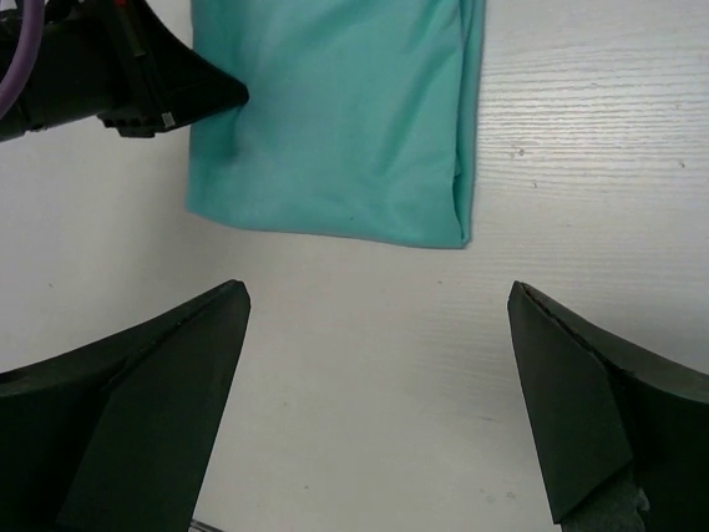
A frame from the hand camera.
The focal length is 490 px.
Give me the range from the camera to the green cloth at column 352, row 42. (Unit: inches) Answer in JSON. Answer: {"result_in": 14.0}
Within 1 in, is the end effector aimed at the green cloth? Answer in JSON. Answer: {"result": false}
